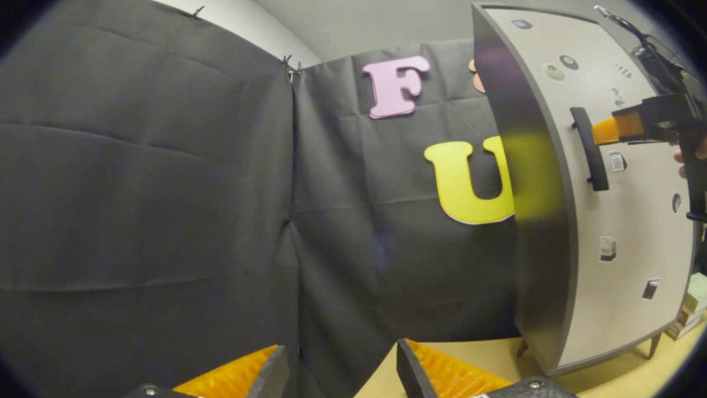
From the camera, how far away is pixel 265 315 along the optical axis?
2.517 feet

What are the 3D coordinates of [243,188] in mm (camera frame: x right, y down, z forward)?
(-372, -45, 835)

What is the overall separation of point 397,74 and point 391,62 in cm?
9.9

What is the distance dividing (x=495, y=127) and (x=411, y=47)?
625mm

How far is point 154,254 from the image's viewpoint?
1.686 ft

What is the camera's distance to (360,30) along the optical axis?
88.91 inches

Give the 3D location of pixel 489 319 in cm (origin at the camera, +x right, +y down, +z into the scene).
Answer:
(48.4, 46.8, 74.5)

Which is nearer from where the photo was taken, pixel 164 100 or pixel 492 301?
pixel 164 100

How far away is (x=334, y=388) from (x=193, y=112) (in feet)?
4.57

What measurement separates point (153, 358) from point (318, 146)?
1.03 m

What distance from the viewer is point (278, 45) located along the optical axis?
1.96m

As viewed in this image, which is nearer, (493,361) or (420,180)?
(493,361)

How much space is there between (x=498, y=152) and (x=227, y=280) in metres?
1.00

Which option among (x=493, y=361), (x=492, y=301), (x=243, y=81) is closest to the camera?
(x=493, y=361)

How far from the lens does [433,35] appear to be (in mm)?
2170

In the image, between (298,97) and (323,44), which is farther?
(323,44)

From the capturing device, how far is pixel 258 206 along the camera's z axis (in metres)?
0.88

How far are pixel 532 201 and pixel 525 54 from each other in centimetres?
34.9

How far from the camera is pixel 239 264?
0.74 m

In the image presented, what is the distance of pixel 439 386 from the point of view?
83mm

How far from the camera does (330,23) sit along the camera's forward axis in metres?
2.16

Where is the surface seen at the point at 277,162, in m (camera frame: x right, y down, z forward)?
(-0.301, -0.167, 1.012)

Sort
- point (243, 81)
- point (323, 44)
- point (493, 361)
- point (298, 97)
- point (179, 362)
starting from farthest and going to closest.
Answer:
1. point (323, 44)
2. point (298, 97)
3. point (243, 81)
4. point (493, 361)
5. point (179, 362)
